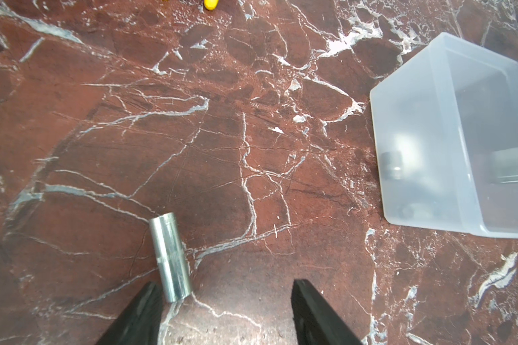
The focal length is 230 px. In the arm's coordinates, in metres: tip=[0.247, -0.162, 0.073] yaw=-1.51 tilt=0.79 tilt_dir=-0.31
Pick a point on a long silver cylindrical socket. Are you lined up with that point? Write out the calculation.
Long silver cylindrical socket: pixel (168, 245)
Spot straight below the gripper: (194, 264)
Gap right in the picture ≈ -0.020 m
Gap up in the picture ≈ 0.013 m
Picture right, in the arm's axes = (cos(yaw), sin(yaw)) = (cos(-1.51), sin(-1.51)) = (0.061, -0.998)
Picture up, in the arm's axes = (-sin(yaw), cos(yaw)) = (0.998, 0.061)
Move = gap right · picture right + gap up · picture up = -0.020 · (0.061, -0.998) + 0.013 · (0.998, 0.061) = (0.012, 0.021) m
New position = tip + move = (0.247, -0.162) + (0.012, 0.021) = (0.259, -0.141) m
Distance to move = √(0.012² + 0.021²) = 0.024 m
Lined up (within 0.02 m)? 0.024 ≥ 0.02, so no
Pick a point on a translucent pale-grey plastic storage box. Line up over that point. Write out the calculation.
Translucent pale-grey plastic storage box: pixel (462, 156)
Spot straight below the gripper: (194, 264)
Gap right in the picture ≈ 0.165 m
Gap up in the picture ≈ 0.067 m
Picture right, in the arm's axes = (cos(yaw), sin(yaw)) = (cos(-1.51), sin(-1.51)) = (0.061, -0.998)
Picture up, in the arm's axes = (-sin(yaw), cos(yaw)) = (0.998, 0.061)
Move = gap right · picture right + gap up · picture up = 0.165 · (0.061, -0.998) + 0.067 · (0.998, 0.061) = (0.077, -0.161) m
New position = tip + move = (0.247, -0.162) + (0.077, -0.161) = (0.324, -0.323) m
Distance to move = √(0.077² + (-0.161)²) = 0.178 m
Lined up before the move (within 0.02 m)? 0.178 ≥ 0.02, so no
